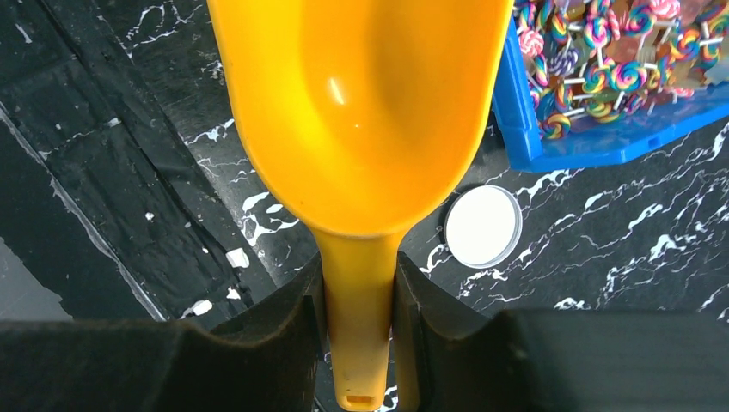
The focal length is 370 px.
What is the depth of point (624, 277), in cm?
45.1
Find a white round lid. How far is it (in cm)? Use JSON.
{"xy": [484, 214], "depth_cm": 37.7}
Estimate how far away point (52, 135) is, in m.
0.277
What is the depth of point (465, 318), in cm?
7.8
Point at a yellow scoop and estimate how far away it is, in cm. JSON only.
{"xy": [360, 76], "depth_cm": 8.8}
